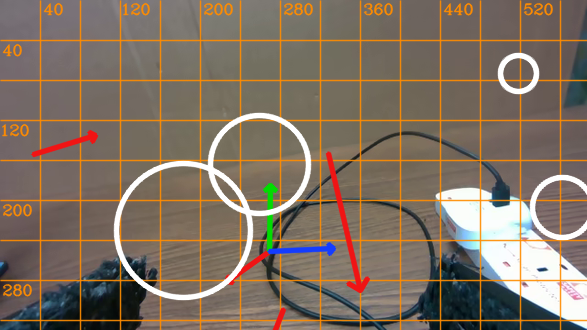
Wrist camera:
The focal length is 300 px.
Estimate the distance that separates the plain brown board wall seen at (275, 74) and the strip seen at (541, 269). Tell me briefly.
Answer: Estimated: 0.483 meters.
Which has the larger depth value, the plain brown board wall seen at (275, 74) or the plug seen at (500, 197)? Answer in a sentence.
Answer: The plain brown board wall, it's more distant.
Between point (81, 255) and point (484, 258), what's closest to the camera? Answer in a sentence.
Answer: Point (484, 258) is closest.
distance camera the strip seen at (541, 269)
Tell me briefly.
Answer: About 0.252 meters from the camera.
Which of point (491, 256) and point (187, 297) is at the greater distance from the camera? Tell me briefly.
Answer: Point (187, 297).
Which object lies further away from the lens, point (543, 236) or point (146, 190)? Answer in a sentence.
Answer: Point (146, 190), it's more distant.
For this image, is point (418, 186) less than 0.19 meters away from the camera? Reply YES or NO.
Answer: NO
